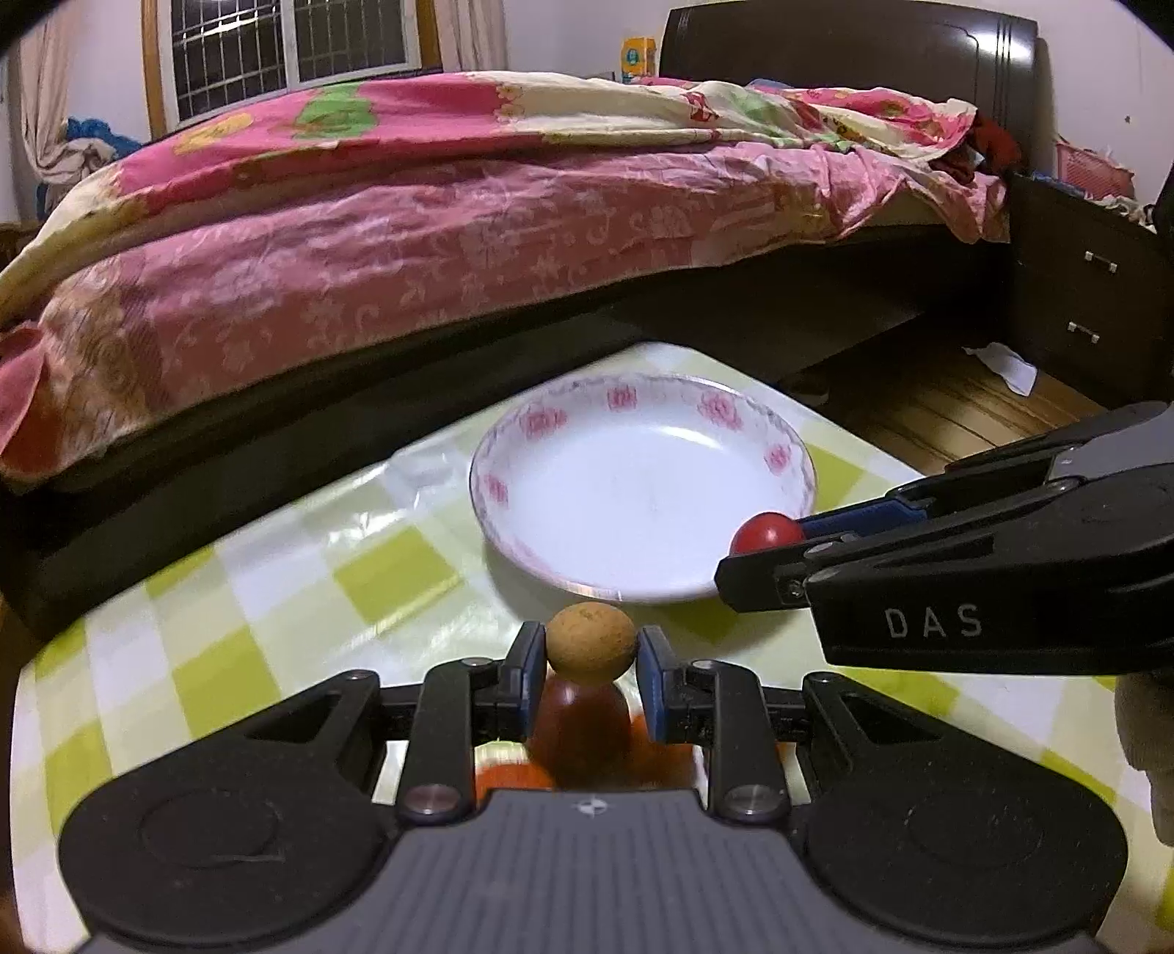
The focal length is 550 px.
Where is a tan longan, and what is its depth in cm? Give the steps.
Location: (588, 637)
Edge pixels: (591, 602), (591, 685)
Apparent size = 685 − 602 = 83 px
Real size ≈ 2.3 cm
Depth = focal length × real size / apparent size = 550 × 2.3 / 83 = 15.2 cm
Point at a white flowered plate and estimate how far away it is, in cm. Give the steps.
Location: (617, 488)
Edge pixels: (471, 480), (814, 496)
Apparent size = √((814 − 471)² + (496 − 480)²) = 343 px
Real size ≈ 17.6 cm
Depth = focal length × real size / apparent size = 550 × 17.6 / 343 = 28.2 cm
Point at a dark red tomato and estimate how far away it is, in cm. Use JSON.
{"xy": [764, 531], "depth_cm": 16.5}
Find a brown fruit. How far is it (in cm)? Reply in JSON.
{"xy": [580, 740], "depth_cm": 18.0}
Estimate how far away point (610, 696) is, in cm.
18.6
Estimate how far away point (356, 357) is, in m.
0.319
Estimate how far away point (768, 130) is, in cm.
54.3
